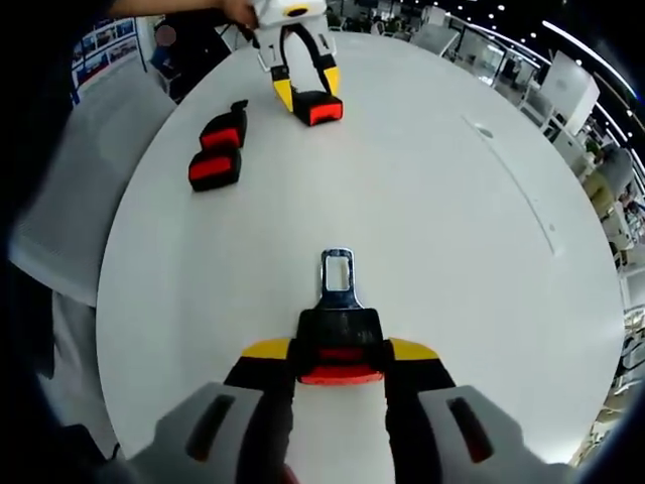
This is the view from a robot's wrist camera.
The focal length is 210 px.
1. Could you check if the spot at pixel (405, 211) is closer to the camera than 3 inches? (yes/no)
no
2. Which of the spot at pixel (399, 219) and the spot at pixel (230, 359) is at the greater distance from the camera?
spot at pixel (399, 219)
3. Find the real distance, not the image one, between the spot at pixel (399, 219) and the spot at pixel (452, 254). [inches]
2.2
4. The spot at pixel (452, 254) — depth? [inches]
6.5
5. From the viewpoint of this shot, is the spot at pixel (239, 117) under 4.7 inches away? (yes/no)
no
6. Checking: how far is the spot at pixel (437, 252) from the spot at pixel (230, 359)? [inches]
7.2
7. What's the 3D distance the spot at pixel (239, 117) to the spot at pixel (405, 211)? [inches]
8.6
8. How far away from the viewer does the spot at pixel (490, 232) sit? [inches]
7.0
